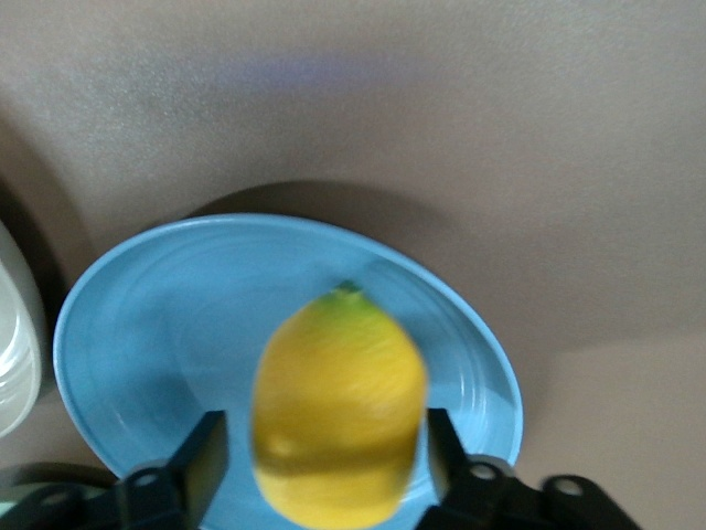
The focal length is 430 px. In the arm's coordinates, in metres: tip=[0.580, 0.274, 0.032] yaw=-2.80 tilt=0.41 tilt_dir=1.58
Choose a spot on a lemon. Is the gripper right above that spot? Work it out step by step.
Lemon: pixel (340, 406)
Spot straight below the gripper: (327, 422)
Offset right in the image ≈ 0.008 m
Offset up in the image ≈ 0.026 m
Image right, in the arm's axes = (cos(yaw), sin(yaw)) = (cos(-2.80), sin(-2.80)) = (-0.942, -0.335)
Image up, in the arm's axes = (-sin(yaw), cos(yaw)) = (0.335, -0.942)
Move = offset right × image right + offset up × image up = 0.008 × (-0.942, -0.335) + 0.026 × (0.335, -0.942) = (0.001, -0.027) m
New position = tip + move = (0.580, 0.274) + (0.001, -0.027) = (0.581, 0.247) m
Distance to move = √(0.001² + (-0.027)²) = 0.027 m
Lined up (within 0.02 m)? 0.027 ≥ 0.02, so no
